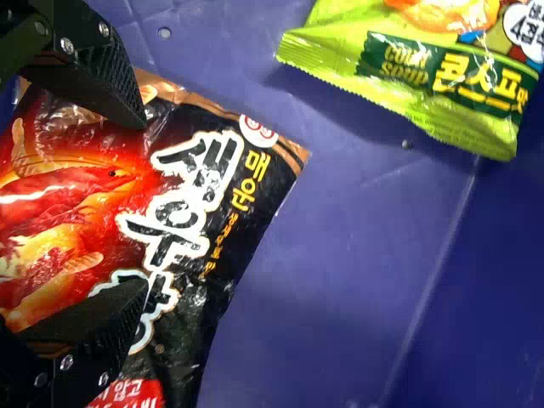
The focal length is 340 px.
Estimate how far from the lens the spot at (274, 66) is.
22.7 cm
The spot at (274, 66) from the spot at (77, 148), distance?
13.2 cm
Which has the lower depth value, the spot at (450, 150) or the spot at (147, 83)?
the spot at (147, 83)
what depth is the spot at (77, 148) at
17.1 cm
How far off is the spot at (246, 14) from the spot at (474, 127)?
16.7 cm
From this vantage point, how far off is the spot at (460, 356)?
20.2 cm
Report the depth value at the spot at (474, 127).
21.3 cm
